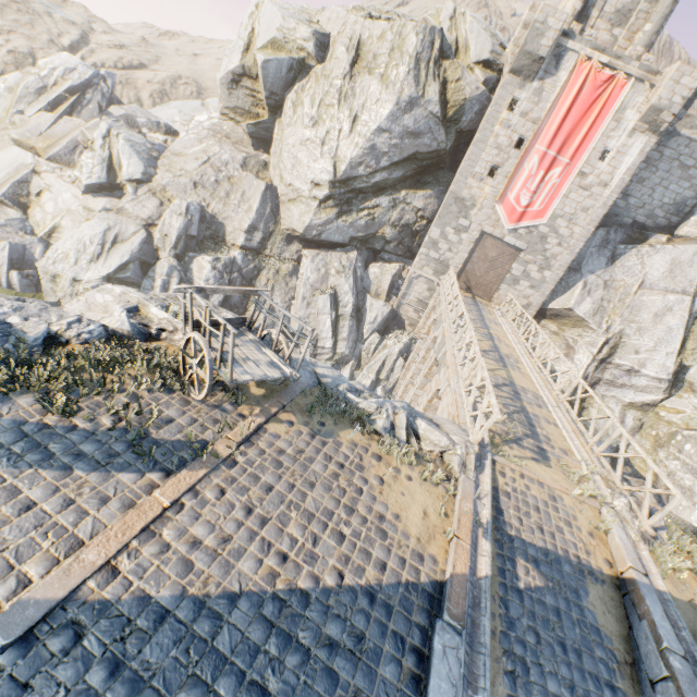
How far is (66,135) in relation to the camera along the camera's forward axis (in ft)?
82.0

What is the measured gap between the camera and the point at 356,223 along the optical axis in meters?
24.2

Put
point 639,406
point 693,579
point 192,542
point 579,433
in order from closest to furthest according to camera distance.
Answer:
point 192,542
point 693,579
point 579,433
point 639,406

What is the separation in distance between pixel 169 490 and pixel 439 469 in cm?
477

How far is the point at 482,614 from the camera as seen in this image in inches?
193

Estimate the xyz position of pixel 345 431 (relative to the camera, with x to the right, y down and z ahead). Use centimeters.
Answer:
(-6, 171, 717)

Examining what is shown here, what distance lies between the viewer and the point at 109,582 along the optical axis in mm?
3686

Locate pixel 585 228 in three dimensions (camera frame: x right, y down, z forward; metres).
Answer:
(14.61, -7.42, 21.50)

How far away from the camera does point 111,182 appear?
23.8 meters

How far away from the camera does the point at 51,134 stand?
984 inches

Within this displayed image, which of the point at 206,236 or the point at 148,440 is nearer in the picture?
the point at 148,440

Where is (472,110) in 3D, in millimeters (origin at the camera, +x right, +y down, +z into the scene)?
(7753, -14926, 21859)

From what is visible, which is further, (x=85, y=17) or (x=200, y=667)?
(x=85, y=17)

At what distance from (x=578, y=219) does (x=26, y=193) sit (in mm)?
35502

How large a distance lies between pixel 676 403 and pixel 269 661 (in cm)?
2607

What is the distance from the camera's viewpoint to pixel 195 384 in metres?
6.65

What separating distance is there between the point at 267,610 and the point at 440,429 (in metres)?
5.42

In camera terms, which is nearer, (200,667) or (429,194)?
(200,667)

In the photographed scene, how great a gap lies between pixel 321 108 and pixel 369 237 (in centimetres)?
881

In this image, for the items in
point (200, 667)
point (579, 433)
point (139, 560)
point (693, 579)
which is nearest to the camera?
point (200, 667)

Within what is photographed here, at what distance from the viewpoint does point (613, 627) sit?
20.2 feet

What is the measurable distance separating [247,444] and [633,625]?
7505mm

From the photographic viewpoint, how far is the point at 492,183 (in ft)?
71.0
